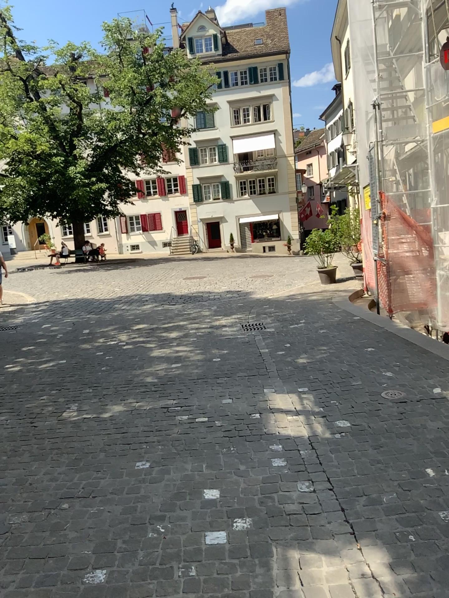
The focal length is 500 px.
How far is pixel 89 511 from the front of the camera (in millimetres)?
2738

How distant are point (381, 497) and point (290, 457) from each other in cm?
71

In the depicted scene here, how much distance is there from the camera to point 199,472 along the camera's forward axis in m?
3.11

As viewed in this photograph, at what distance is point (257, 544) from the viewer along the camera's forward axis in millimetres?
2350

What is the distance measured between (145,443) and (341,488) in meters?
1.46

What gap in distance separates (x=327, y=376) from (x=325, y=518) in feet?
7.61

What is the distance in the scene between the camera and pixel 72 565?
7.49 ft

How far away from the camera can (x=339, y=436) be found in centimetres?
346

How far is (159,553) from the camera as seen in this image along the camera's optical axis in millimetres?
2326

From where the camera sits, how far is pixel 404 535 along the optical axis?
91.9 inches

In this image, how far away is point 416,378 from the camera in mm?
4418

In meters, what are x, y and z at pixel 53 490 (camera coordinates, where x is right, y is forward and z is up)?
(-1.03, 3.00, -1.16)

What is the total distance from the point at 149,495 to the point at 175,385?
204 cm

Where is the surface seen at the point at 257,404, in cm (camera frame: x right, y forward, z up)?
(27, 424, -91)

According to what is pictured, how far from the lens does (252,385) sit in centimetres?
473

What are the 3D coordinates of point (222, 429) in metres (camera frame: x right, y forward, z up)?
(-0.02, 3.75, -1.00)

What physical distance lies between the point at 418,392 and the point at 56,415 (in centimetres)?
304
